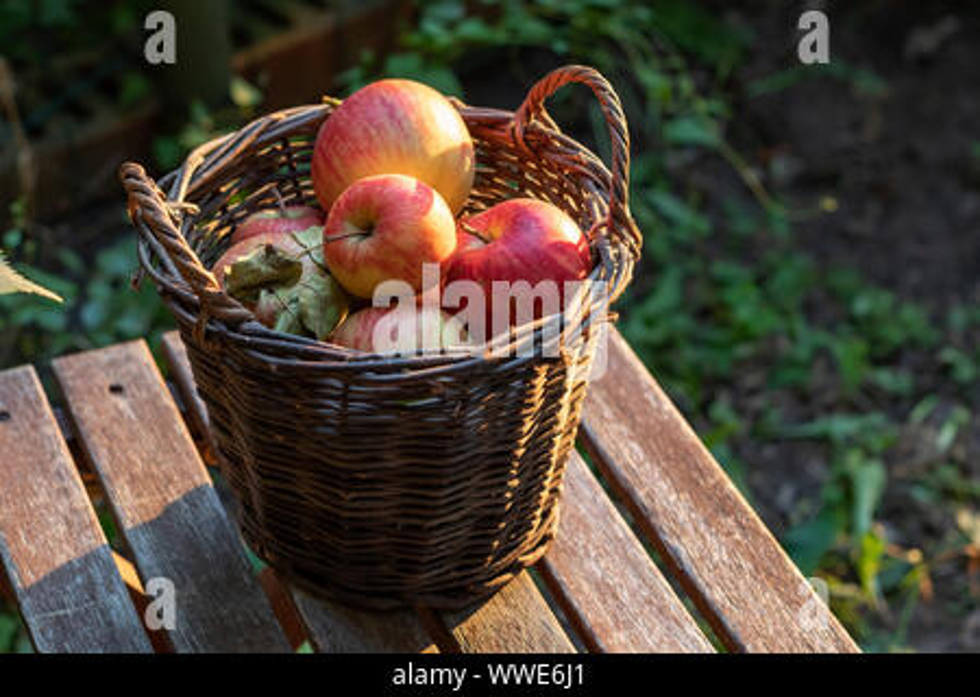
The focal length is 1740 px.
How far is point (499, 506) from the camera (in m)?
0.854
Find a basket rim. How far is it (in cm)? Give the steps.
Position in the image: (238, 323)
Opposite edges: (138, 249), (634, 231)
Size in pixels = sqrt((634 - 138)**2 + (249 - 231)**2) = 496 px
True size ~ 23.2 cm
Distance from the camera = focal length * true size / size in pixels = 1740 * 23.2 / 496 = 81.4 cm
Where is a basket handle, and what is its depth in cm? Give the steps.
Position in the image: (617, 140)
Opposite edges: (554, 70), (639, 255)
Size in pixels = sqrt((639 - 554)**2 + (255 - 70)**2) = 204 px
True size ~ 10.0 cm
Distance from the camera = focal length * true size / size in pixels = 1740 * 10.0 / 204 = 85.3 cm
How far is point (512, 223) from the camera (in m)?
0.869
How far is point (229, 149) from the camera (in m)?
0.914
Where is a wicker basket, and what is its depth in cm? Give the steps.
Position in the image: (377, 419)
Opposite edges: (334, 105), (403, 602)
Size in pixels = sqrt((403 - 334)**2 + (602 - 105)**2) = 502 px
True size ~ 24.0 cm
Distance from the camera = focal length * true size / size in pixels = 1740 * 24.0 / 502 = 83.2 cm
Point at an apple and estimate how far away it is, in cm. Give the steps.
Position in the image: (395, 142)
Opposite edges: (316, 142), (471, 142)
Size in pixels = 471 - 316 = 155 px
True size ~ 8.0 cm
Distance from the camera = focal length * true size / size in pixels = 1740 * 8.0 / 155 = 89.8 cm
